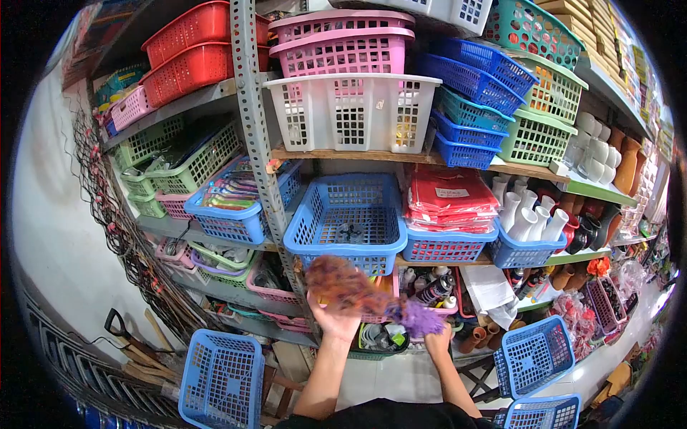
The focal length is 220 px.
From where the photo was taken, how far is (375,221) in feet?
2.632

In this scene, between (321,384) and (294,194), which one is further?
(294,194)

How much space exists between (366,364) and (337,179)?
1.252 metres

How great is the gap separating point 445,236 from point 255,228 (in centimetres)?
52.1

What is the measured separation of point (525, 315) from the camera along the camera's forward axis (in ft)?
3.197

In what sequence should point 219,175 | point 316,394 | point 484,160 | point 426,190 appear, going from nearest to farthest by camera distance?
point 316,394 < point 484,160 < point 426,190 < point 219,175

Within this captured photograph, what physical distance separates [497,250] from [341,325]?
54.1cm

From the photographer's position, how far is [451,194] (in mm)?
582

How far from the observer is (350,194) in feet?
2.823

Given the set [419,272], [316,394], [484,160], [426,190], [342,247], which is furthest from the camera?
[419,272]

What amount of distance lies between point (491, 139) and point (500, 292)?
26.93 inches

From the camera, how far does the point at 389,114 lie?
39.1 cm

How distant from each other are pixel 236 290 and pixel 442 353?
97.9cm

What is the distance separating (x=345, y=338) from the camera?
0.359 m

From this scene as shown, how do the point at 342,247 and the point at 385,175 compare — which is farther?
the point at 385,175

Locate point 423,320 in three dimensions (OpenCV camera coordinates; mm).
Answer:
(151, 216, 383)

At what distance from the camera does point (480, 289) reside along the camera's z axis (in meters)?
0.745

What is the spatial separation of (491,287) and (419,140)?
2.390ft

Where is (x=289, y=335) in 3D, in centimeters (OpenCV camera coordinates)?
(-40.6, 83.7, 128.9)

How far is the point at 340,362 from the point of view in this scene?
0.346 meters

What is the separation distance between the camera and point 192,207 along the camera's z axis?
1.815ft

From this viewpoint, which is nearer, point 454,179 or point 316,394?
point 316,394

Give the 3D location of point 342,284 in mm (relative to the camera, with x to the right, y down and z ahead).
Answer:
(-8, 95, 282)
